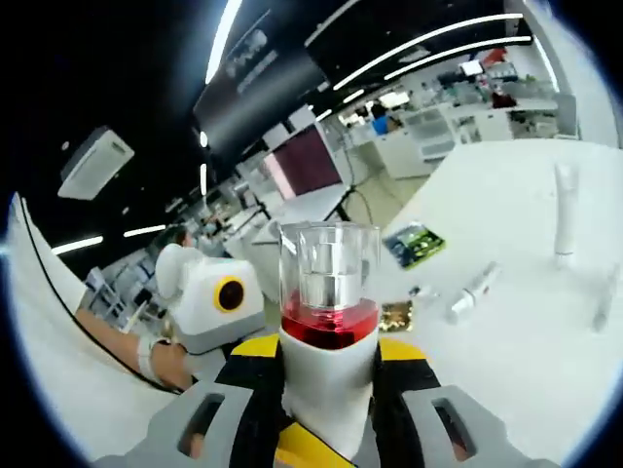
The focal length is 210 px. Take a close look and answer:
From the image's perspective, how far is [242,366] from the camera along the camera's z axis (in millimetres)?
71

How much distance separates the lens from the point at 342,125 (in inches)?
180.16

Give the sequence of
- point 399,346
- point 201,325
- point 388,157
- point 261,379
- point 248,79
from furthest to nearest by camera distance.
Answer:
point 388,157 > point 248,79 > point 201,325 > point 399,346 > point 261,379

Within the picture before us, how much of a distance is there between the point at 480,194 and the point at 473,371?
49.2 cm

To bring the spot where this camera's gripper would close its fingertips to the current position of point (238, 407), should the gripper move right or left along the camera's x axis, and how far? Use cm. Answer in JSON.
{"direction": "left", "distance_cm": 3.8}

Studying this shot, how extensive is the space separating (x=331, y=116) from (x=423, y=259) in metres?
5.233

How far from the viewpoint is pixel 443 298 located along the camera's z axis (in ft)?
1.012

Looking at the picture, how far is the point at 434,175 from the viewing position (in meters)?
0.723

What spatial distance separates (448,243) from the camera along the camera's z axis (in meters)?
0.404

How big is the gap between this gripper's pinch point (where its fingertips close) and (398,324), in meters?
0.240

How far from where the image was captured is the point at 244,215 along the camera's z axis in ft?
4.532

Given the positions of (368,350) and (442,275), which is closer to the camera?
(368,350)

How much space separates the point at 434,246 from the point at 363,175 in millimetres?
3479

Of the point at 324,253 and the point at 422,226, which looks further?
the point at 422,226

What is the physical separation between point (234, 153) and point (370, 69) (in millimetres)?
5281

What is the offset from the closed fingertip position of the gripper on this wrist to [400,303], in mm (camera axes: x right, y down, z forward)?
(130, 54, 225)

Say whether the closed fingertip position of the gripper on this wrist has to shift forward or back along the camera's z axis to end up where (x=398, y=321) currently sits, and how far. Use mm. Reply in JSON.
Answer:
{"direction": "forward", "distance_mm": 198}

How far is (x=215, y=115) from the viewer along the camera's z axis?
60.8 centimetres

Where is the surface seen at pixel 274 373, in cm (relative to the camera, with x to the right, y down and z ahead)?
(-2.1, 5.5, 7.3)

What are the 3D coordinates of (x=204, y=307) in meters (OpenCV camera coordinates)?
(-0.076, 0.040, 0.111)

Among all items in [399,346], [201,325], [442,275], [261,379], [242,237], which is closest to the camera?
[261,379]

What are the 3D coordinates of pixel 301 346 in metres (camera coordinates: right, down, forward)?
(-0.010, 0.043, 0.079)

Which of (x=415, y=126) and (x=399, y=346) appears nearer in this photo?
(x=399, y=346)

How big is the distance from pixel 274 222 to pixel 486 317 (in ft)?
2.140

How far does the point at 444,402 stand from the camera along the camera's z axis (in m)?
0.046

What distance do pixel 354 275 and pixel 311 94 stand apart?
1.777 ft

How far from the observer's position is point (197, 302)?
0.356ft
